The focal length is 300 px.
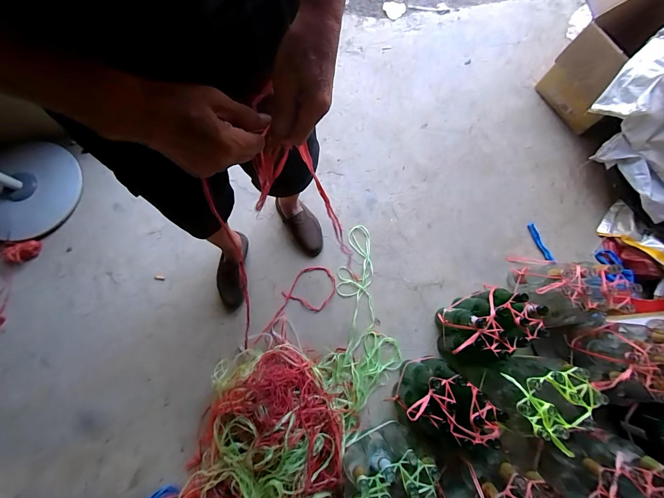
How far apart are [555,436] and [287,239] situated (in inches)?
40.72

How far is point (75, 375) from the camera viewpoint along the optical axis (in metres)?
1.134

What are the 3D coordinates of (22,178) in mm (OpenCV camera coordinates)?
(-1252, -285, 1230)

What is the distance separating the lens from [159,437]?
1.063 meters

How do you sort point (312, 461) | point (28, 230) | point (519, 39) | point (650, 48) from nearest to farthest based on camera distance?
point (312, 461) → point (650, 48) → point (28, 230) → point (519, 39)

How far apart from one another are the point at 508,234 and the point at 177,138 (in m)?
1.290

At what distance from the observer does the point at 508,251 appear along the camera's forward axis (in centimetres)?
120.6

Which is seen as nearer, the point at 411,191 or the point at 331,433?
the point at 331,433

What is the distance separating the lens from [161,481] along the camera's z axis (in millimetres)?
1058

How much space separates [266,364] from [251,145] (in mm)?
864

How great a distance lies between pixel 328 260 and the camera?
1184 millimetres

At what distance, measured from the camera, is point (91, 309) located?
1181 mm

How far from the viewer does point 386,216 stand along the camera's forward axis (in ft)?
3.967

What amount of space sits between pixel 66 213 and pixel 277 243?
2.910 feet

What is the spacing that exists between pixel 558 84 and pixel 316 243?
1.285m

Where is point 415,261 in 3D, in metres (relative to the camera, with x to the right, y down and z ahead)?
(0.328, 0.048, 1.189)

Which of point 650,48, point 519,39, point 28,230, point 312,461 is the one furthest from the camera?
point 519,39

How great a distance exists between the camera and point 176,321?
1167 mm

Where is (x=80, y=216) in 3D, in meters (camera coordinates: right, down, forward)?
(-1.029, -0.133, 1.246)

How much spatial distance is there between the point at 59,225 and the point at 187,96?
1.359 metres

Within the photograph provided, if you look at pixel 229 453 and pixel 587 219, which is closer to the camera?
pixel 229 453

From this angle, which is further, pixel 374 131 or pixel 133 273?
pixel 374 131

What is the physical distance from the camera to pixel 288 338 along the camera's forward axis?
44.04 inches
